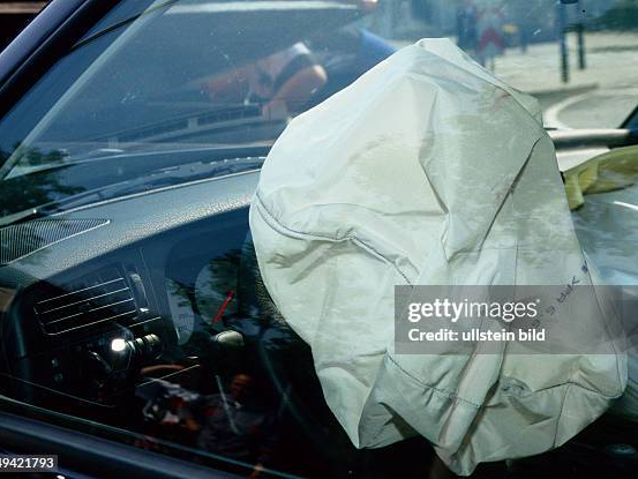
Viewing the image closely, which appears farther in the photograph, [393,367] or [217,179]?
[217,179]

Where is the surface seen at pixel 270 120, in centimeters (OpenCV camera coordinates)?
(-9, -22, 181)

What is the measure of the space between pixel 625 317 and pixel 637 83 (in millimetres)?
831

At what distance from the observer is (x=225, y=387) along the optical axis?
153 cm

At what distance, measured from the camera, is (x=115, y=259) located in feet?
5.87

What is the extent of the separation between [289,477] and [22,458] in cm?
43

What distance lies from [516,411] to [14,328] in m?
0.88

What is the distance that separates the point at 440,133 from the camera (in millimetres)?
1399

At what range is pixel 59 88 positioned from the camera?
1629 mm

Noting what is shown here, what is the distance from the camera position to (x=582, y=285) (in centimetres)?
133

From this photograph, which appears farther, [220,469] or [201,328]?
[201,328]

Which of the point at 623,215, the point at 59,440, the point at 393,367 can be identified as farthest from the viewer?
the point at 623,215

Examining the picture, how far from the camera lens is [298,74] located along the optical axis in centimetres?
182

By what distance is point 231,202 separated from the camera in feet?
6.30

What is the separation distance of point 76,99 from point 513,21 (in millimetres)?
806

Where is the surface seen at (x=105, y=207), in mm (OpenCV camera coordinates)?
(-399, -60, 1801)

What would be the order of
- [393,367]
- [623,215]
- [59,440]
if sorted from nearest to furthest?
[393,367]
[59,440]
[623,215]

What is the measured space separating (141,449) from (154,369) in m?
0.18

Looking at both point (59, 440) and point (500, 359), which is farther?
point (59, 440)

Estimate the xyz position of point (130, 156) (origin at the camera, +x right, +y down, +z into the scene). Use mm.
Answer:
(-360, -159, 1845)

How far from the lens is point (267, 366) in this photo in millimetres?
1518

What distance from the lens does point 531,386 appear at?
129 cm

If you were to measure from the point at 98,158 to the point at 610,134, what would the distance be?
4.06 feet
